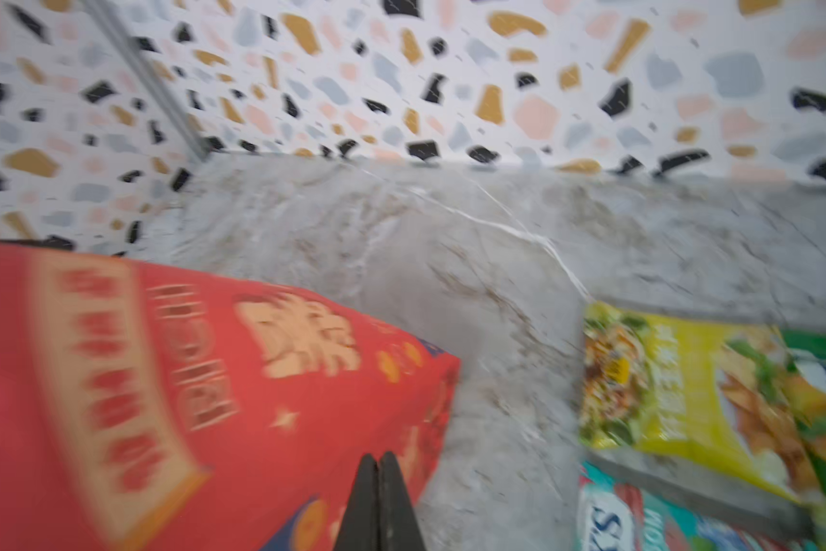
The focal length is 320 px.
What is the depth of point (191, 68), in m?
0.60
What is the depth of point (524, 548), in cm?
26.1
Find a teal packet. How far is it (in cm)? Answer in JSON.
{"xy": [640, 535], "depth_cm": 22.9}
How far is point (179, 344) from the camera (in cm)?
12.4
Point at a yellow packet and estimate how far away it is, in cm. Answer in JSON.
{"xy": [681, 381], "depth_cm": 26.2}
